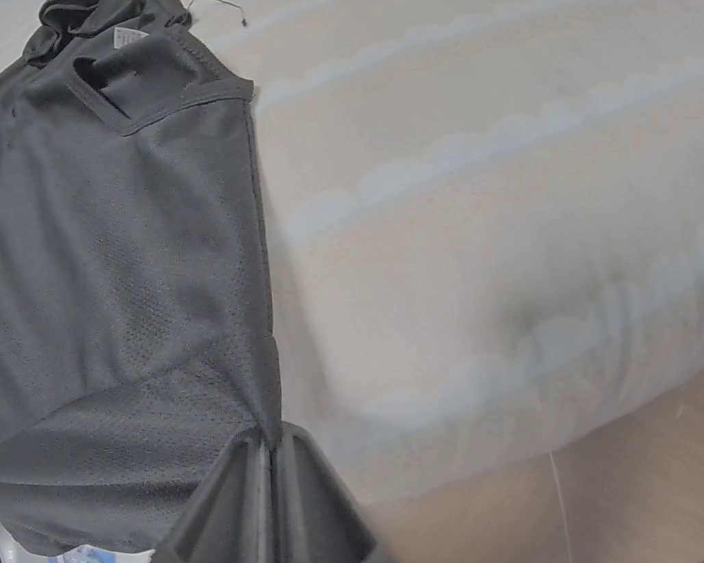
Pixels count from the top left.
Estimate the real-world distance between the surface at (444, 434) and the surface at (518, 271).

Taking depth into account, the surface at (444, 434) and the surface at (518, 271) are 59 millimetres apart.

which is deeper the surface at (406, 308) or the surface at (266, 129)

Seen from the camera, of the surface at (406, 308) and the surface at (266, 129) the further one is the surface at (266, 129).

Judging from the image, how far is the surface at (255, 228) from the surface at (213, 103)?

The Euclidean distance from the surface at (255, 228) to the surface at (213, 103) measures 69 millimetres.

